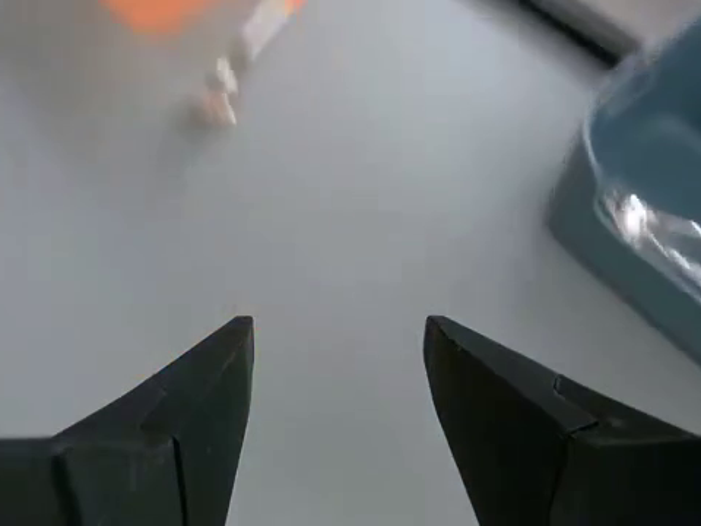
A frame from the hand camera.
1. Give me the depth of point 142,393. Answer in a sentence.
From the viewpoint of this photo, point 142,393 is 7 cm away.
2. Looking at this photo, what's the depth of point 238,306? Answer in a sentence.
From the viewpoint of this photo, point 238,306 is 26 cm away.
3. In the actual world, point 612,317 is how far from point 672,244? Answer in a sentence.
The 3D distance between point 612,317 and point 672,244 comes to 5 cm.
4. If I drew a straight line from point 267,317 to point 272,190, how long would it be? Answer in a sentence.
Point 267,317 and point 272,190 sit about 8 cm from each other.
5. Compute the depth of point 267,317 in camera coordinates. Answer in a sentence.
Measured from the camera, point 267,317 is 26 cm away.
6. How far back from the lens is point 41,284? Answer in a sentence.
From the viewpoint of this photo, point 41,284 is 26 cm away.
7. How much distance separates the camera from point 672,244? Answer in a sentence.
From where the picture was taken, point 672,244 is about 27 cm away.
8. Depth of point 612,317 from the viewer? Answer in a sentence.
Point 612,317 sits 27 cm from the camera.
